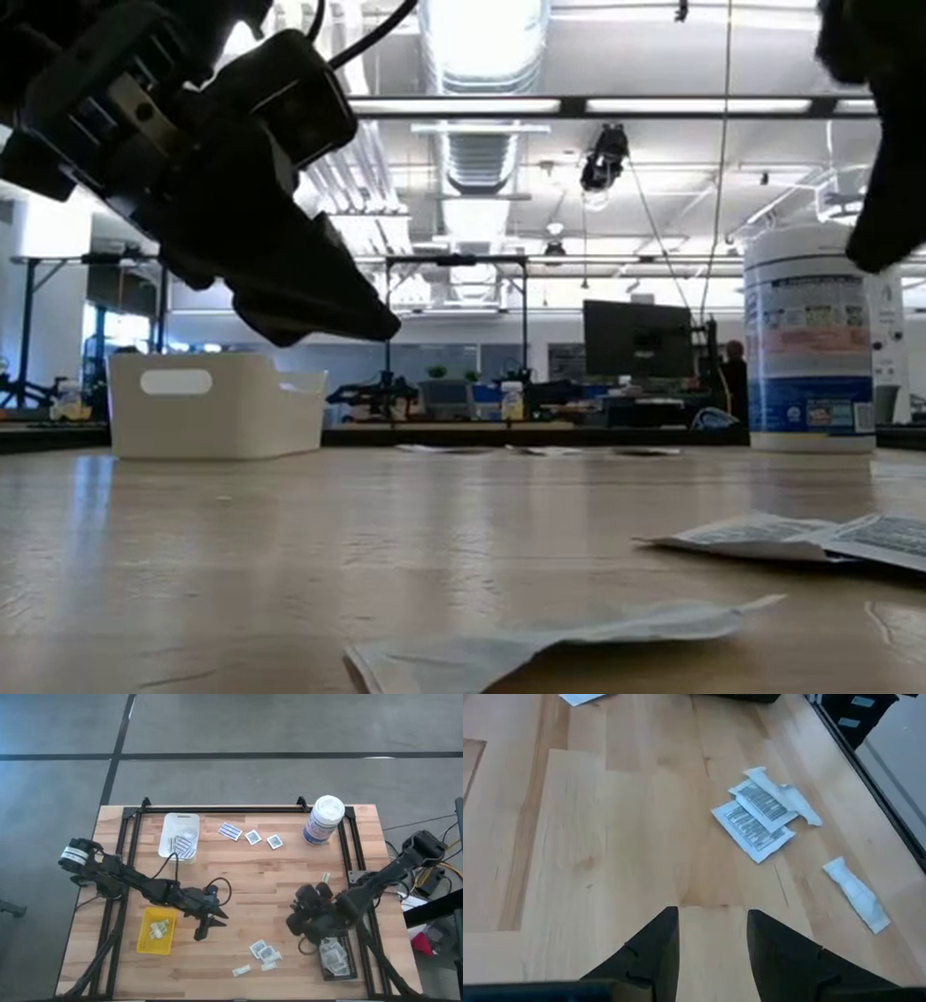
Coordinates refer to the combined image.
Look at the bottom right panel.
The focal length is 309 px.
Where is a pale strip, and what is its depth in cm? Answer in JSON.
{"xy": [855, 891], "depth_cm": 23.4}
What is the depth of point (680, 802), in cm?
24.4
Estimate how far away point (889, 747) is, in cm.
225.2
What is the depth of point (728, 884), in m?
0.209
